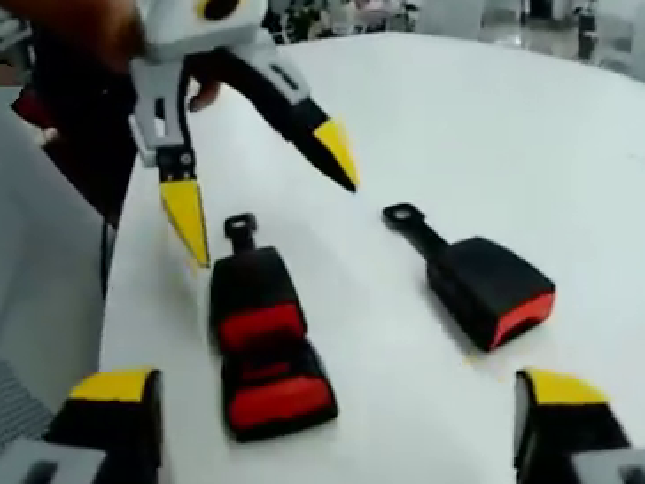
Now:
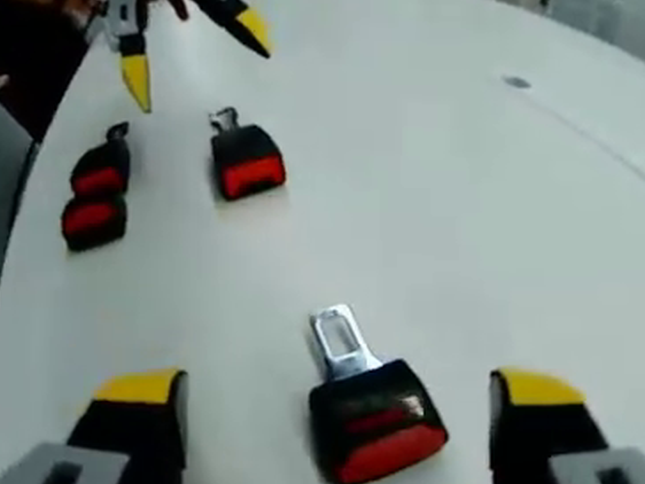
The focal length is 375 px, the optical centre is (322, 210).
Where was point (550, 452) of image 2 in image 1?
on the gripper
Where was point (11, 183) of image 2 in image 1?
[82, 287]
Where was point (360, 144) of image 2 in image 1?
[582, 251]
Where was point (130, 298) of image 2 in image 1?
out of view
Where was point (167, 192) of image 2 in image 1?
[375, 334]
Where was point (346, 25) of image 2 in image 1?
[458, 94]
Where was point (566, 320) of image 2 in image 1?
out of view
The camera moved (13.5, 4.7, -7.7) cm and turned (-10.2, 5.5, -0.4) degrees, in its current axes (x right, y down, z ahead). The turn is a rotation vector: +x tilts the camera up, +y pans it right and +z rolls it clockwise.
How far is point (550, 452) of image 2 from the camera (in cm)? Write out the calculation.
In image 1: it moves with the camera, so can't triangulate
Estimated depth ≈ 5.7 cm
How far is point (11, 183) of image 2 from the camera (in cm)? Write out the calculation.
In image 1: (82, 287)
Lens distortion: too large to triangulate
Estimated depth ≈ 31.1 cm
